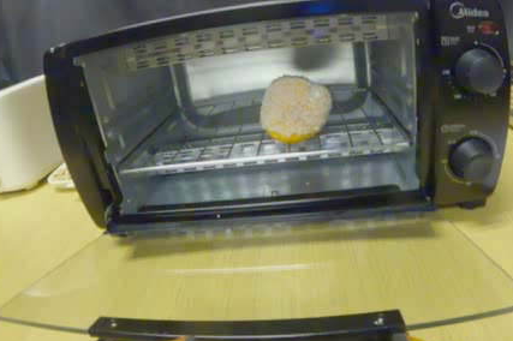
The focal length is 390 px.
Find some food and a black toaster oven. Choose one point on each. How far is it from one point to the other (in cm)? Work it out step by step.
Food: at (298, 102), depth ≈ 30.5 cm
Black toaster oven: at (176, 162), depth ≈ 33.8 cm
Gap across the image ≈ 12.1 cm
Depth gap = 33.8 − 30.5 = 3.3 cm
Straight-line distance = √(gap across the image² + depth gap²) = √(12.1² + 3.3²) = 12.5 cm
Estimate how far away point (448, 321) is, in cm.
22.1
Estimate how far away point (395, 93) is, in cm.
33.3
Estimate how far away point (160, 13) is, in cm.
69.3
